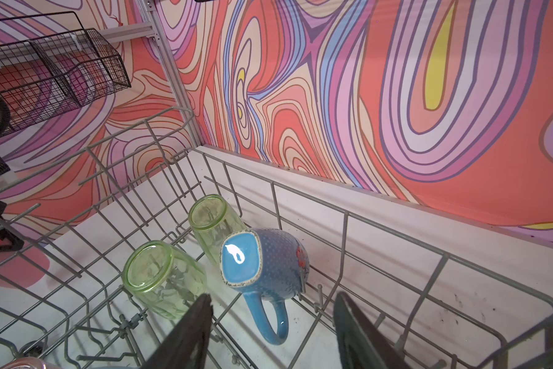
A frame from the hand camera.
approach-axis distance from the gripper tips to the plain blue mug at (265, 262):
0.083 m
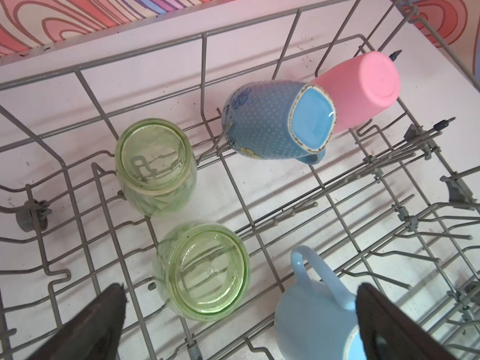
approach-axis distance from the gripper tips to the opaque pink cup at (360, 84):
0.198 m
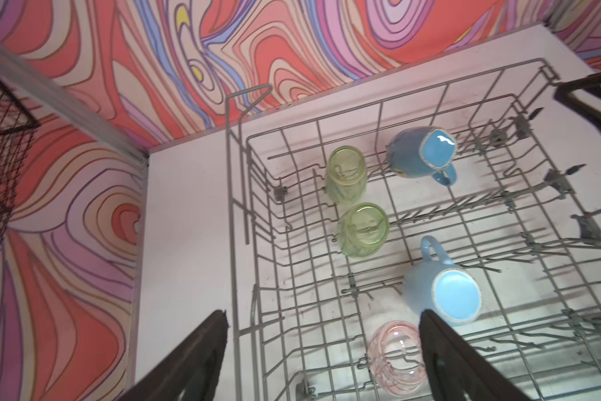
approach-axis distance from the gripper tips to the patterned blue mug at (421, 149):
0.243 m
